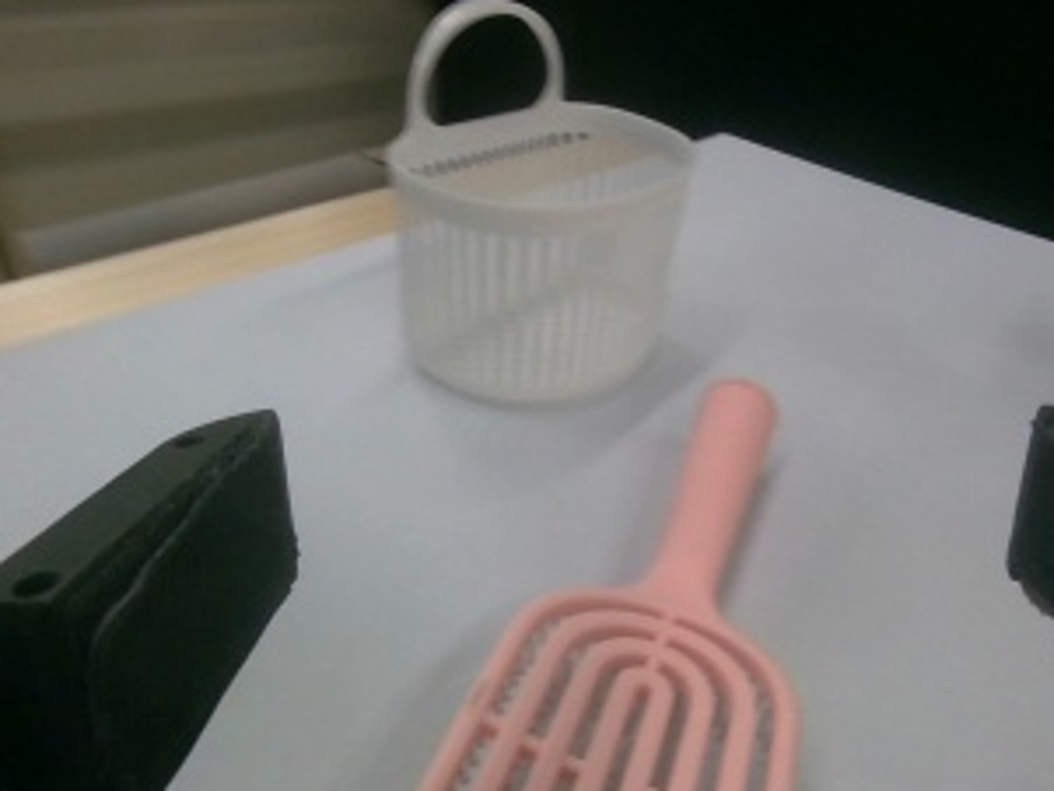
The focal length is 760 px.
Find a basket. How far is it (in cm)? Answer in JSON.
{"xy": [541, 260], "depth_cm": 27.0}
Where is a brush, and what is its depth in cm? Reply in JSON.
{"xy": [674, 652], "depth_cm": 19.2}
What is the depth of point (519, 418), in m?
0.31
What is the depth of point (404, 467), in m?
0.28
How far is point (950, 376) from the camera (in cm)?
37.7
